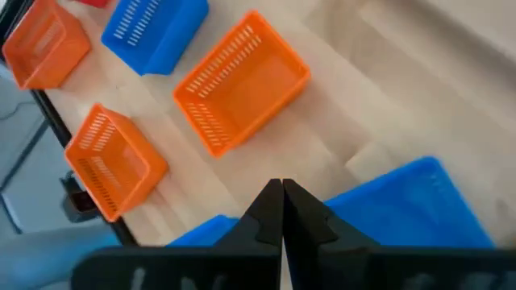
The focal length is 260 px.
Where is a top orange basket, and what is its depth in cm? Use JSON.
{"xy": [36, 47], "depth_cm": 51.5}
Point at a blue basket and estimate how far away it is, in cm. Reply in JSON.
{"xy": [153, 25], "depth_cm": 43.5}
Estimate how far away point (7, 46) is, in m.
0.495
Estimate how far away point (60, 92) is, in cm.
52.3
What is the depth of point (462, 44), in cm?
27.8
